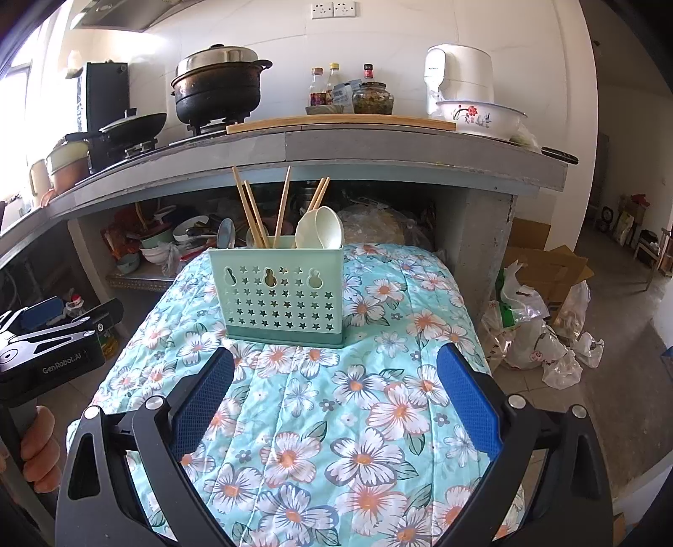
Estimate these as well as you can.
Question: Which is the closer of the two, the metal spoon located at (226, 234) or the cardboard box located at (542, 269)?
1: the cardboard box 2: the metal spoon
Answer: 2

Question: Looking at this photo, is pixel (405, 65) or the floral bowl located at (480, 115) farther from where the picture was taken?
1: pixel (405, 65) 2: the floral bowl located at (480, 115)
Answer: 1

Question: For this photo, is the concrete counter located at (378, 147) or pixel (420, 83) closer to the camera?
1: the concrete counter located at (378, 147) 2: pixel (420, 83)
Answer: 1

Question: Find the depth of the floral-cloth table located at (378, 420).
1: 42.4 cm 2: 25.6 cm
Answer: 2

Question: Which lies at the greater depth: the mint-green perforated utensil holder located at (279, 290) or pixel (472, 78)?
1: pixel (472, 78) 2: the mint-green perforated utensil holder located at (279, 290)
Answer: 1

